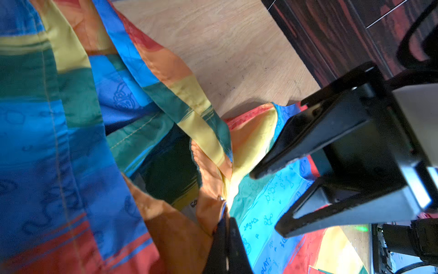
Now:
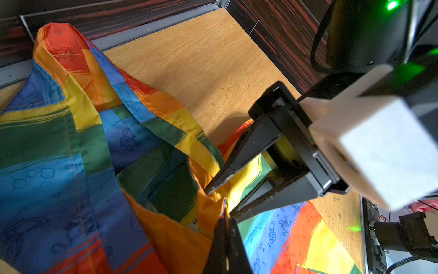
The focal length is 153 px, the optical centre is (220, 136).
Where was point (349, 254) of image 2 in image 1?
[358, 255]
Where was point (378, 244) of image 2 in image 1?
[384, 246]
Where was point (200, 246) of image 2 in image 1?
on the gripper
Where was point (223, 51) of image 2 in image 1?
[241, 24]
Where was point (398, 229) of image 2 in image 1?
[409, 233]
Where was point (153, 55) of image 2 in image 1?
[162, 18]
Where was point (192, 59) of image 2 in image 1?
[206, 29]
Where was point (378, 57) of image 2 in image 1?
out of view
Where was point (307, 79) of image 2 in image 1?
[326, 68]
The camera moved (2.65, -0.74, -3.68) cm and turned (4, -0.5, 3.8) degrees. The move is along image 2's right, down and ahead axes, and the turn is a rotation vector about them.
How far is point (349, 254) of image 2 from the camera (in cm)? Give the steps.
Same point in image 1: (358, 255)
Lens distortion: small, but non-square pixels can throw off triangulation
Depth: about 37.7 cm
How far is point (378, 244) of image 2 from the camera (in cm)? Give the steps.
Same point in image 1: (384, 246)
Lens distortion: small, but non-square pixels can throw off triangulation
Depth: about 41.4 cm
